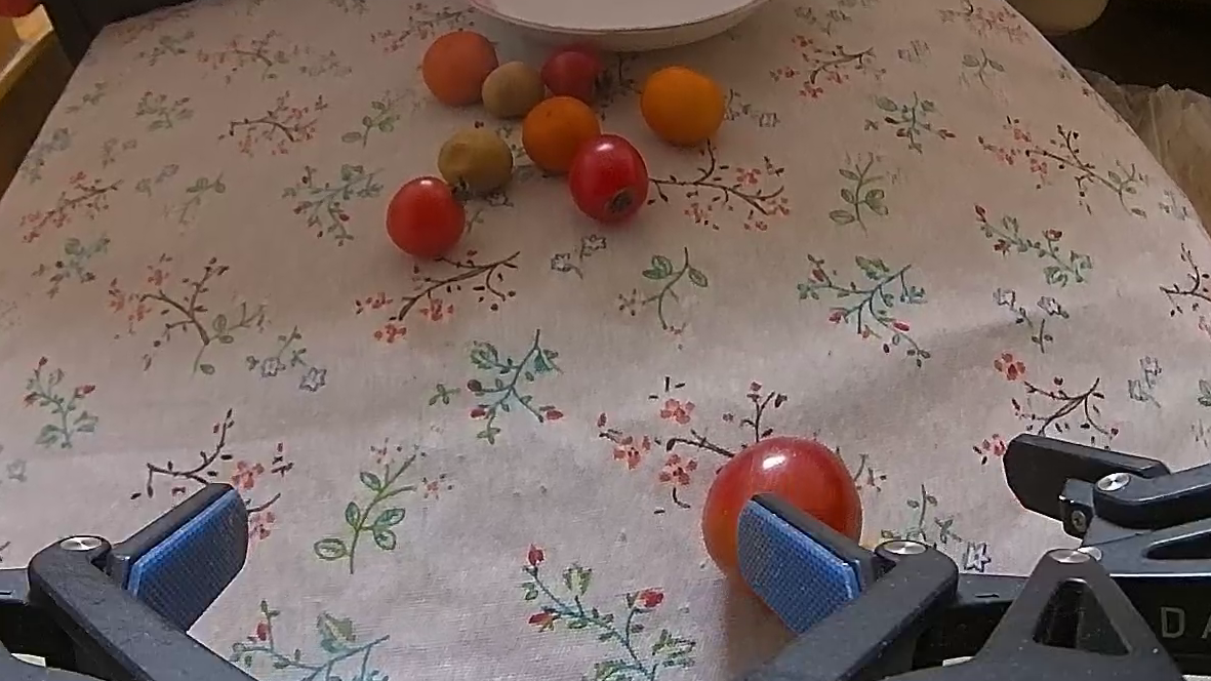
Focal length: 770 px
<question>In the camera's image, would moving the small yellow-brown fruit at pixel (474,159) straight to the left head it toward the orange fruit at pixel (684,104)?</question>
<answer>No</answer>
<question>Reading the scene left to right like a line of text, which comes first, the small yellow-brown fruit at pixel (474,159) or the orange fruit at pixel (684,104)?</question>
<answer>The small yellow-brown fruit</answer>
